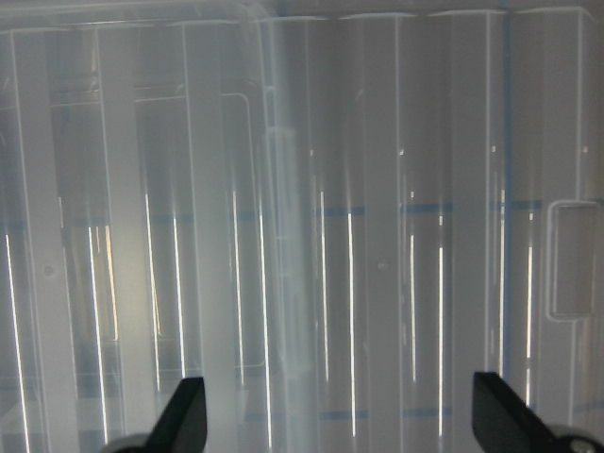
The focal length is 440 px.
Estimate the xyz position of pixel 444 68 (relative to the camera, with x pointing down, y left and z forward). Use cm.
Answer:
(-10.7, -9.5, 29.7)

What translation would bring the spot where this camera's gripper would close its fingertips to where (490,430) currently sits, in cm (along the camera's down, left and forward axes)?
(0.4, -4.4, -2.8)

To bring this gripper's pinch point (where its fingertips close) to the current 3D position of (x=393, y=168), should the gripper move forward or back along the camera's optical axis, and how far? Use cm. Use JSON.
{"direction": "forward", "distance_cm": 14.4}

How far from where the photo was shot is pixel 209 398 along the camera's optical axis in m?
0.328

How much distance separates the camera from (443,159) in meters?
0.303

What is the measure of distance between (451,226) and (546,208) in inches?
2.66

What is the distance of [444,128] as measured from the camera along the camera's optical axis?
30.1 cm

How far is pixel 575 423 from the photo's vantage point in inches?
12.68

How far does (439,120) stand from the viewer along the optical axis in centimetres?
30.1

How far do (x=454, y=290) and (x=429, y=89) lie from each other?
0.463 feet

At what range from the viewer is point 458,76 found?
297 mm

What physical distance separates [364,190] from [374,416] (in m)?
0.167

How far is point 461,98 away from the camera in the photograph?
0.980 feet

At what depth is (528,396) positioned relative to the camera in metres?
0.320

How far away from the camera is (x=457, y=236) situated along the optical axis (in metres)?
0.308

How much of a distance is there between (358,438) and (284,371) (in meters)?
0.074

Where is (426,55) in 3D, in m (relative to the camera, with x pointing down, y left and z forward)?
(-0.116, -0.082, 0.296)

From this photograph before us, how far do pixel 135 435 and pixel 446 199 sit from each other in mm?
285

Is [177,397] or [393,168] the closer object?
[177,397]

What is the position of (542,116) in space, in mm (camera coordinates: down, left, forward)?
(-75, -163, 300)

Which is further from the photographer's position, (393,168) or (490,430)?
(393,168)

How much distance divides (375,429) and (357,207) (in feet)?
0.544

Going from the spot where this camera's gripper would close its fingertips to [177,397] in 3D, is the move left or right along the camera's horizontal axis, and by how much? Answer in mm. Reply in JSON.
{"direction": "left", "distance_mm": 49}
